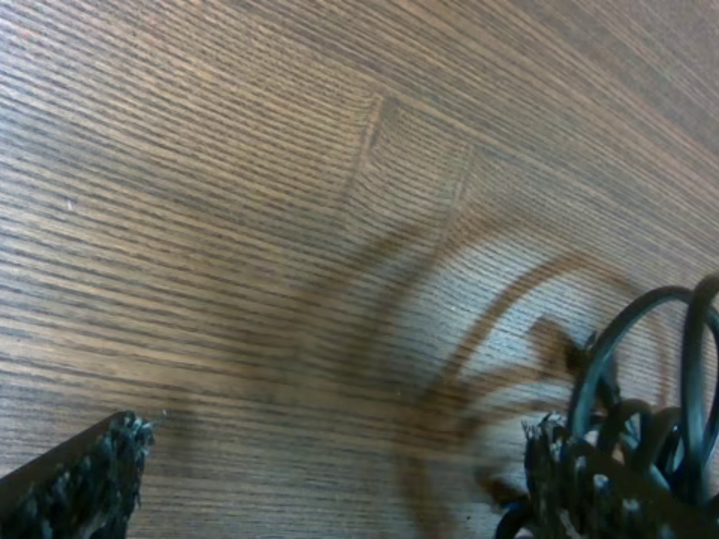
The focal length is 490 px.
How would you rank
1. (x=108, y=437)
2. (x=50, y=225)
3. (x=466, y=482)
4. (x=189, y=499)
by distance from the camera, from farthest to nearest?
(x=466, y=482) → (x=189, y=499) → (x=50, y=225) → (x=108, y=437)

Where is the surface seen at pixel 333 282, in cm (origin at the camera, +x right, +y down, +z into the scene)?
(-0.8, 0.4, 14.0)

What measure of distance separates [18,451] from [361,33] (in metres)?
0.14

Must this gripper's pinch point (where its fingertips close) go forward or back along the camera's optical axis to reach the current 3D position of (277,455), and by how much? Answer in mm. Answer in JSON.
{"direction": "forward", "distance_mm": 42}

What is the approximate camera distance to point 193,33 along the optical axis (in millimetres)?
116

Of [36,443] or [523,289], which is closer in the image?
[36,443]

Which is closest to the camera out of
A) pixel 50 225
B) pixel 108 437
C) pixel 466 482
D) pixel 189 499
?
pixel 108 437

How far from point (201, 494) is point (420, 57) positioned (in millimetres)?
139

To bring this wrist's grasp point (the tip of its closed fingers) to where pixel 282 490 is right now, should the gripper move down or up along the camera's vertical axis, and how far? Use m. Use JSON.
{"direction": "down", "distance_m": 0.030}

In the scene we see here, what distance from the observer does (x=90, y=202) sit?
10.9 centimetres

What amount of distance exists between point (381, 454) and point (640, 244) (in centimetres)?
13.8

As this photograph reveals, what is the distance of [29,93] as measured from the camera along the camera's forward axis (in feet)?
0.33

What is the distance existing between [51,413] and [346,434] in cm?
7.9

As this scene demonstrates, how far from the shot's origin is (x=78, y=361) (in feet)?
0.36

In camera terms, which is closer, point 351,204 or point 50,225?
point 50,225

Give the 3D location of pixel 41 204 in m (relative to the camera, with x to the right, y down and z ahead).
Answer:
(-0.070, -0.014, 0.104)

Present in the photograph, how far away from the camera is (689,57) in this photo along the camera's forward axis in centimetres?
20.7

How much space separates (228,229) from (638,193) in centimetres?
16.7

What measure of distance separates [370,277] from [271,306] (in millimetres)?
31

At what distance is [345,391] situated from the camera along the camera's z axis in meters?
0.14

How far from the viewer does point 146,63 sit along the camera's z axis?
11.1 centimetres

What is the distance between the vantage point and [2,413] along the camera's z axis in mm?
104

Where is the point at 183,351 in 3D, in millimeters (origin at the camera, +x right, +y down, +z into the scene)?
(-45, 21, 122)

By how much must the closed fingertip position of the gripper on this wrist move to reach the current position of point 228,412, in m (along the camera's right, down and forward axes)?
(-0.031, 0.004, 0.034)

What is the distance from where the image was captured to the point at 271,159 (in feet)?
0.42

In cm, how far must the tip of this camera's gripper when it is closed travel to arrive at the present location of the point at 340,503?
6.5

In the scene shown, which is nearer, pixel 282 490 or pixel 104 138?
pixel 104 138
